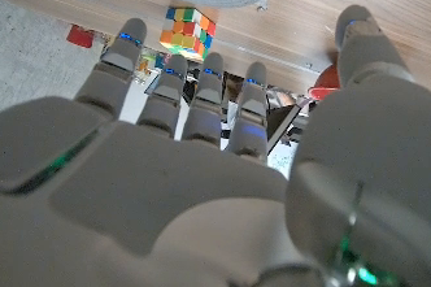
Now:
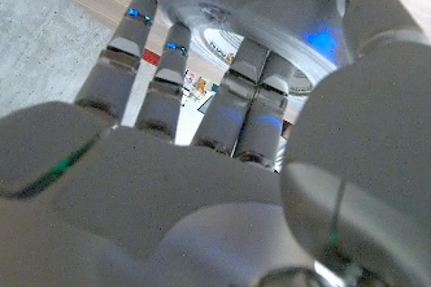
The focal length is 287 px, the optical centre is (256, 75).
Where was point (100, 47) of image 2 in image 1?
[16, 31]
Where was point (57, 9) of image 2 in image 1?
out of view
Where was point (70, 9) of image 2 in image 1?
out of view
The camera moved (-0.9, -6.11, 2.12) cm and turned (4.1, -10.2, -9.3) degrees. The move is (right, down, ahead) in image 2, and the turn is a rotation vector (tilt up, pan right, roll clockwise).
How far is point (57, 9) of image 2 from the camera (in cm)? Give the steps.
Match in image 1: out of view, so can't triangulate
Depth by eye ~ 60.5 cm
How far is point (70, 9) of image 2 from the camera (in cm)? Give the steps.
Match in image 1: out of view, so can't triangulate
Depth by eye ~ 64.5 cm
